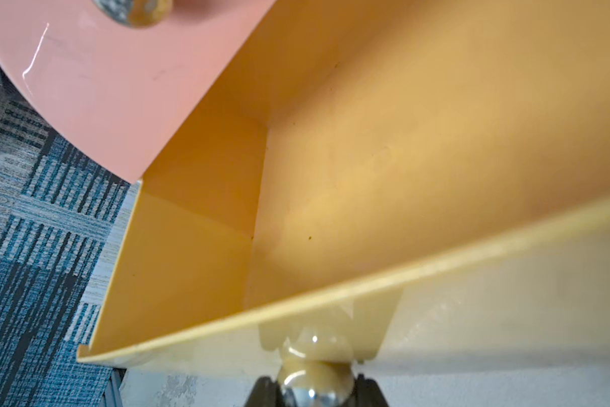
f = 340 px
From the fingertips, how would one move along the gripper's axes to arrive at the peach drawer at (485, 164)?
right 5.4 centimeters, up 5.0 centimeters and forward 4.4 centimeters

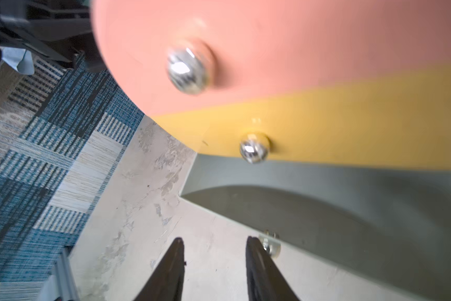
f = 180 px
From the fingertips, how would one move along the gripper's axes to arrive at the knob at (255, 142)?
right 2.4 centimeters, up 4.1 centimeters and forward 3.8 centimeters

